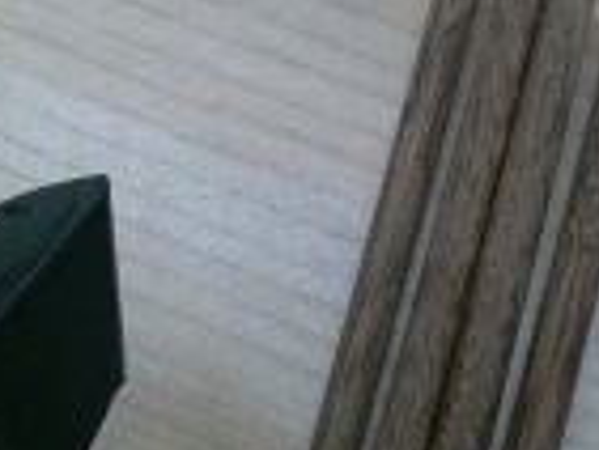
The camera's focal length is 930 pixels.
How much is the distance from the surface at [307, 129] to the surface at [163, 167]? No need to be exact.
roughly 21 millimetres
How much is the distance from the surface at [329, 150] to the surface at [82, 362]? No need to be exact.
roughly 57 millimetres
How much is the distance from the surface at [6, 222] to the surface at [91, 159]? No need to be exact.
roughly 56 millimetres
